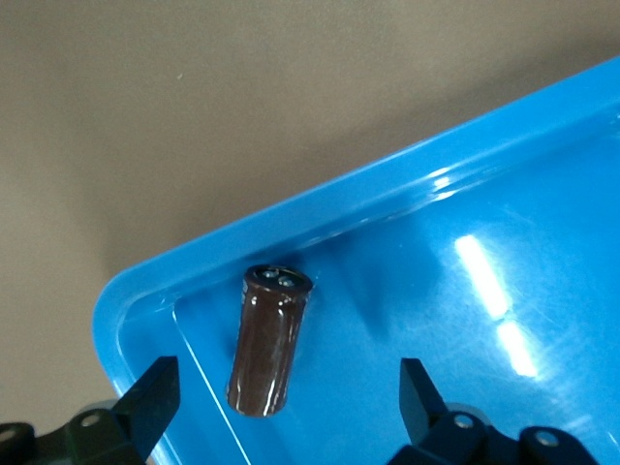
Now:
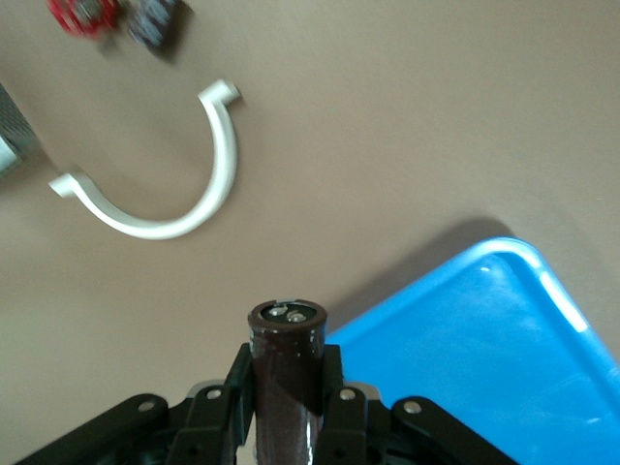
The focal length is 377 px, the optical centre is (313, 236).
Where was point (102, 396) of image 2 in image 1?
out of view
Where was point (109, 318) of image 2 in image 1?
out of view
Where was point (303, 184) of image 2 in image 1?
out of view
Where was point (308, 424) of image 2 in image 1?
moved
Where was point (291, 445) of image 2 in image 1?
moved
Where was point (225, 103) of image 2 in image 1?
out of view
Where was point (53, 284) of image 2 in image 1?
out of view
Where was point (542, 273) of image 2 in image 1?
out of view
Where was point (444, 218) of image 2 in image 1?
[549, 0]
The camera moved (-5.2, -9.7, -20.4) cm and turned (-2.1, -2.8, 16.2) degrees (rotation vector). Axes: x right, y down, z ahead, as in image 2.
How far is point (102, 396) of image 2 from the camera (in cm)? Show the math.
Match in image 1: out of view, so can't triangulate
Depth by eye ≈ 44.8 cm
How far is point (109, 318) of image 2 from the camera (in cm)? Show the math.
Match in image 1: out of view, so can't triangulate
Depth by eye ≈ 41.2 cm
